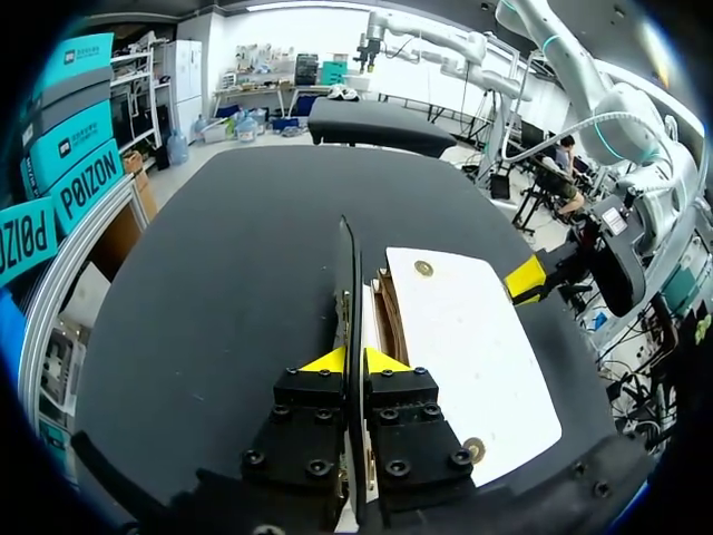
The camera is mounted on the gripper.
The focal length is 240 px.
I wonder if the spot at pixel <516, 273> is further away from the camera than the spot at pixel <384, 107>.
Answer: No
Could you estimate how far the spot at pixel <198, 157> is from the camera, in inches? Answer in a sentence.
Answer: The spot at pixel <198, 157> sits about 96.0 in away.
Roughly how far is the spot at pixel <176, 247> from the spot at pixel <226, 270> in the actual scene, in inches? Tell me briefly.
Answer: Best guess: 4.2 in.
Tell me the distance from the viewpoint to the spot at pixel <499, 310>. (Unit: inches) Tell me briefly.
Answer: Around 7.0 in.
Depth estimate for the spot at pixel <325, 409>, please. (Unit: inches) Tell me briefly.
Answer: Roughly 2.8 in from the viewpoint.
